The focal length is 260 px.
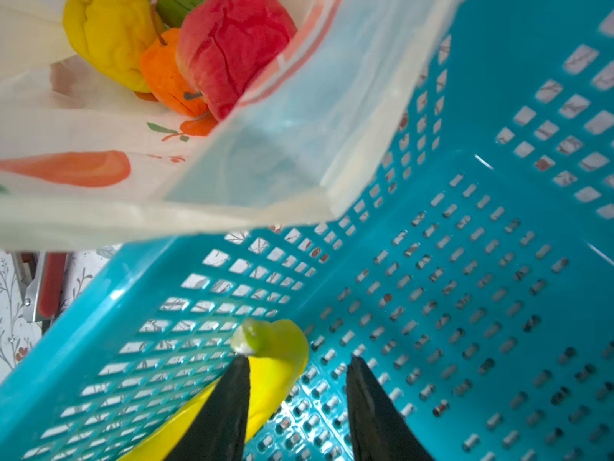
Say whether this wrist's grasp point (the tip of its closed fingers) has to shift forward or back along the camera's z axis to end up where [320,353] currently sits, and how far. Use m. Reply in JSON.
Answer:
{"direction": "forward", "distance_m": 0.062}

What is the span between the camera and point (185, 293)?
87 millimetres

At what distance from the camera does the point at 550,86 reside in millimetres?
104

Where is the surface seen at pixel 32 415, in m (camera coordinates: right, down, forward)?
(-0.082, 0.051, 0.075)

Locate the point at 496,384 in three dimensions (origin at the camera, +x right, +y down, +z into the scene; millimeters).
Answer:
(96, 73, 136)

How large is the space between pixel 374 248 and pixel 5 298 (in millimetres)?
331

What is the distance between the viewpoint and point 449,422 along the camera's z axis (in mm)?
138

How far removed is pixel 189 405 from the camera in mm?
146

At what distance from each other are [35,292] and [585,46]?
347mm

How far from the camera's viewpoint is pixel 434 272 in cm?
14.9

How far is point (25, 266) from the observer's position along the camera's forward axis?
0.700ft

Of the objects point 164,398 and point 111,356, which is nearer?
point 111,356

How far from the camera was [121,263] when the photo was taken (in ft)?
0.230

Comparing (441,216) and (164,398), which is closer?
(164,398)

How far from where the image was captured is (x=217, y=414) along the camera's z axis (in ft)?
0.217

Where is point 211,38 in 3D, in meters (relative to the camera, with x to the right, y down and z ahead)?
(-0.047, -0.088, 0.122)

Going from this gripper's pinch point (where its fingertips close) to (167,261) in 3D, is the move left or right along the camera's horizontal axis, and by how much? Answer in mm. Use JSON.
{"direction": "left", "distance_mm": 35}

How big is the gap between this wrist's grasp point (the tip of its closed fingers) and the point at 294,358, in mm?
29

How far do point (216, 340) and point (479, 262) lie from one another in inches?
5.62

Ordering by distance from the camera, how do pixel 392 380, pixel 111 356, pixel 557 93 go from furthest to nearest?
pixel 392 380 → pixel 557 93 → pixel 111 356

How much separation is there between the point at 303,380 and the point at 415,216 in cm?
11.4

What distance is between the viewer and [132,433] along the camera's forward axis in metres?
0.128

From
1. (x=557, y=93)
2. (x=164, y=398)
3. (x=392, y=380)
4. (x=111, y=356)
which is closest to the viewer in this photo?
(x=111, y=356)

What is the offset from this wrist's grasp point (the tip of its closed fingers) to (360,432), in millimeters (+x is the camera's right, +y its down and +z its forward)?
(20, 9, -16)

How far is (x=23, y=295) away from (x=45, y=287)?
0.071ft

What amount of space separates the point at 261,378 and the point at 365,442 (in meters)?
0.053
